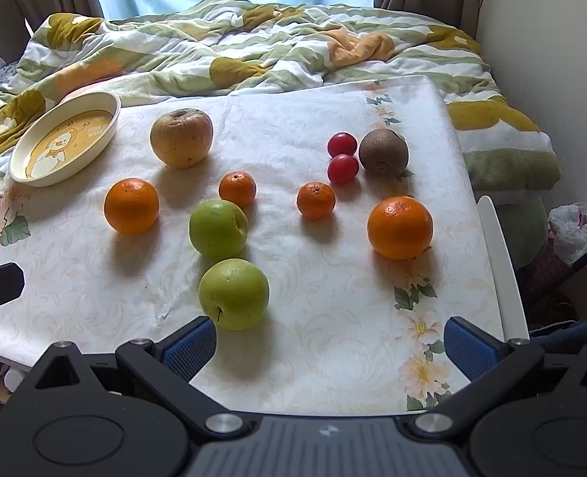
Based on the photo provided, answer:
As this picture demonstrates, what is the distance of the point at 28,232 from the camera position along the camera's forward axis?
0.347 m

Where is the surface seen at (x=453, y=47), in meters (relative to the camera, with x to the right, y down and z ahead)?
(0.473, -0.584, 0.894)

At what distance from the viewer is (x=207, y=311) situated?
25.5cm

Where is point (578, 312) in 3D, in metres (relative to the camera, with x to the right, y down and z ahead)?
(0.670, 0.180, 0.634)

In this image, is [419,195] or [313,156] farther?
[313,156]

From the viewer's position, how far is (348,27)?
0.988 m

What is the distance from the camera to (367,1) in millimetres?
1313

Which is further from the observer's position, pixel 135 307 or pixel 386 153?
pixel 386 153

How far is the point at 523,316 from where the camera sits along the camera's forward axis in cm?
22.2

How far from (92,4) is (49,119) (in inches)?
47.74

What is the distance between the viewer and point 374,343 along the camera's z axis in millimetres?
255

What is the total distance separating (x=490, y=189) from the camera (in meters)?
0.534

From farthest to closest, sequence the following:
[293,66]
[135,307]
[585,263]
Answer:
[293,66], [585,263], [135,307]

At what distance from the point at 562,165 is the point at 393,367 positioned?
2.651ft

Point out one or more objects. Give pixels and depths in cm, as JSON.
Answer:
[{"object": "yellow apple", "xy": [181, 136], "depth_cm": 34.2}, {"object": "plastic bag", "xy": [577, 228], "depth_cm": 58.9}]

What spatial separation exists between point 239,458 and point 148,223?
12.07 inches

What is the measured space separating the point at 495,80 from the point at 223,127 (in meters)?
1.066

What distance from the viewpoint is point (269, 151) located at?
39.1cm
